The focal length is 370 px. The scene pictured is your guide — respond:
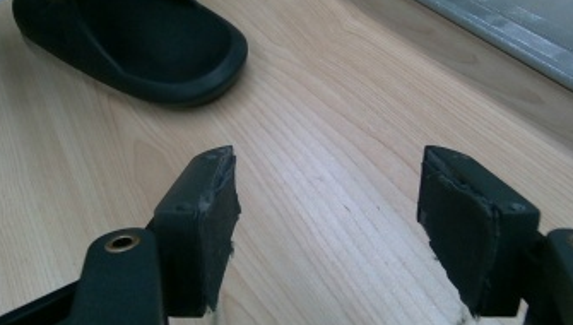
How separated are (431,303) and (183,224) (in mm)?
151

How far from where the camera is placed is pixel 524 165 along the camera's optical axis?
8.17 inches

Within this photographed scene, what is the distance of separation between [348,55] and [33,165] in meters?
0.24

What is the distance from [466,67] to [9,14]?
427mm

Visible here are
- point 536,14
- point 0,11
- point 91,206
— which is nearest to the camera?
point 91,206

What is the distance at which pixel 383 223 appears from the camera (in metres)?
0.20

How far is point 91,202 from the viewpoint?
0.785 feet

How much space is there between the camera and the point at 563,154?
207mm

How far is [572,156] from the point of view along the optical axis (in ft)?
0.67

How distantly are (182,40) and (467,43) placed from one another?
20.9cm

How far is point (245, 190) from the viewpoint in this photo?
22.6 cm

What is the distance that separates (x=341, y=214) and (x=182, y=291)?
0.476 ft

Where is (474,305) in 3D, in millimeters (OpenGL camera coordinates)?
(39, -29, -76)

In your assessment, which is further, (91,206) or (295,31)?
(295,31)

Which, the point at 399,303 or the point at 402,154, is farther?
the point at 402,154

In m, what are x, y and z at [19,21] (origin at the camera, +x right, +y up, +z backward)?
(-0.230, 0.122, -0.323)

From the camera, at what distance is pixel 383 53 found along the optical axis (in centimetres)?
27.0

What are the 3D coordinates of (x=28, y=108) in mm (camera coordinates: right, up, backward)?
(-203, 43, -296)

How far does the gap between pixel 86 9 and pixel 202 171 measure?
0.799 ft

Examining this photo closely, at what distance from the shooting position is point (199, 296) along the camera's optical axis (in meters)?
0.07

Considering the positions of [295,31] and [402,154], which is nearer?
[402,154]

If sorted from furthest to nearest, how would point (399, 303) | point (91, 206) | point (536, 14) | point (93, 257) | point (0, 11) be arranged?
point (0, 11) > point (536, 14) > point (91, 206) > point (399, 303) > point (93, 257)

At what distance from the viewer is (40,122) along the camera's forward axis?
0.937ft
